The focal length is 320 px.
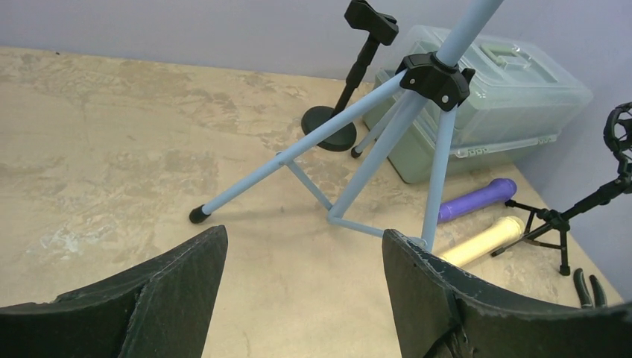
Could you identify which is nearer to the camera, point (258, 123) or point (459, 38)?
point (459, 38)

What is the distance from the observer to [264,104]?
1.984 ft

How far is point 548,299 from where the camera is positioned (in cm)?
55.0

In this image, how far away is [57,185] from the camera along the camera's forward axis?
0.380 metres

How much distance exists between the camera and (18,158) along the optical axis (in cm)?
38.4

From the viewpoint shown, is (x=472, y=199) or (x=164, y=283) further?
(x=472, y=199)

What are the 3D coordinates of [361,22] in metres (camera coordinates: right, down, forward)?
(0.060, -0.226, 0.460)

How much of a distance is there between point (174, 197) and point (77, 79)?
259mm

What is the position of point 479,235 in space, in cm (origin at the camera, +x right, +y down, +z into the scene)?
(27.3, 9.4, 54.6)

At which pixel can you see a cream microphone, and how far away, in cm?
(481, 241), 53.2 cm

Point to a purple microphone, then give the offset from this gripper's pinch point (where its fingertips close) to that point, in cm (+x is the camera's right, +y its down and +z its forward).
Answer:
(477, 199), offset (30.2, 1.1, 45.1)

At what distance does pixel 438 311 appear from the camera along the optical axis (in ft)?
0.261

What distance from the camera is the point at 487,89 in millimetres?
466

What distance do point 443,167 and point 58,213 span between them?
42.1 cm

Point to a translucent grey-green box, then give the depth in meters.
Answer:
(515, 96), 0.506 meters

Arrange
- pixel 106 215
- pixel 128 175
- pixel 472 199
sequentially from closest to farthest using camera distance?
1. pixel 106 215
2. pixel 128 175
3. pixel 472 199

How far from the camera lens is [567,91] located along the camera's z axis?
596 millimetres

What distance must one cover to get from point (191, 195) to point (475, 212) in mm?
516

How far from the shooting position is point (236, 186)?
1.211 ft

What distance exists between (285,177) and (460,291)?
1.465ft
